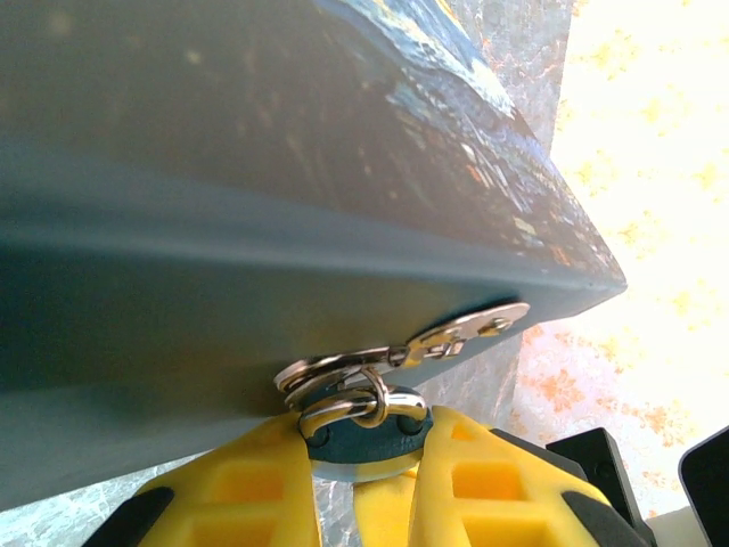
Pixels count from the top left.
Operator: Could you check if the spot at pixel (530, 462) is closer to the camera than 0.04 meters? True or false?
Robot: False.
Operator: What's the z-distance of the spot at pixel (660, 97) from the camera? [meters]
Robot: 0.508
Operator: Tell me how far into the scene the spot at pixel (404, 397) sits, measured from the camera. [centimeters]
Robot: 8.0
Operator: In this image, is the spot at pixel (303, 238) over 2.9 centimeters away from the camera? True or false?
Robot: True.
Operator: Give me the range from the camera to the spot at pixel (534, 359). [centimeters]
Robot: 59.8
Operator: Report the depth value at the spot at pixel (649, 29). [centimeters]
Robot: 51.3
